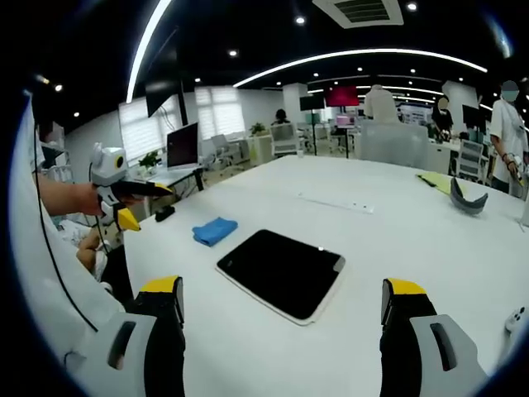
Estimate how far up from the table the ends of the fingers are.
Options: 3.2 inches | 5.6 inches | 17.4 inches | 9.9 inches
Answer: 5.6 inches
